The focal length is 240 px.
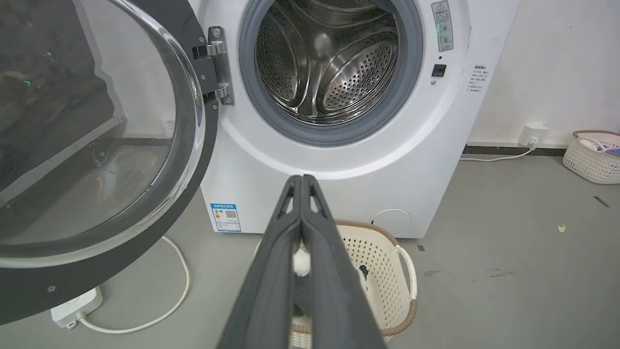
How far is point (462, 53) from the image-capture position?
0.42 meters

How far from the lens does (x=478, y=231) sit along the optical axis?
2.432 ft

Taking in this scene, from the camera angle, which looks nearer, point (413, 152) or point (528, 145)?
point (413, 152)

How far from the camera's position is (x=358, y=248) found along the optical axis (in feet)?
1.92

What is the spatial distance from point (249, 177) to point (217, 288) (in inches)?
11.35

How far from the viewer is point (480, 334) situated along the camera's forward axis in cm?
50.0

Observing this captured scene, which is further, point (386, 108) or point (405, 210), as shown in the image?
point (405, 210)

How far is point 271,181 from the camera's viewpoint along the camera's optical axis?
1.890 ft

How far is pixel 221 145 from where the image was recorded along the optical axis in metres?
0.53

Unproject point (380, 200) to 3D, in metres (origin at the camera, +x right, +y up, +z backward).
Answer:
(0.181, -0.079, -0.599)

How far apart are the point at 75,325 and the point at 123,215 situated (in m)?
0.44

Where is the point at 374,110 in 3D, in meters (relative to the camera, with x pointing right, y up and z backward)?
(0.139, 0.125, -0.504)

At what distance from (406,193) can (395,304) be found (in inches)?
9.81

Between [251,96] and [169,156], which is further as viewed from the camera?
[251,96]

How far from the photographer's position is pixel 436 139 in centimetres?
49.8

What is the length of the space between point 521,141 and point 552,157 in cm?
20.7

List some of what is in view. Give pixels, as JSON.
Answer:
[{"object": "door", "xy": [92, 141]}]

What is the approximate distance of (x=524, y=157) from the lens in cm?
110.3
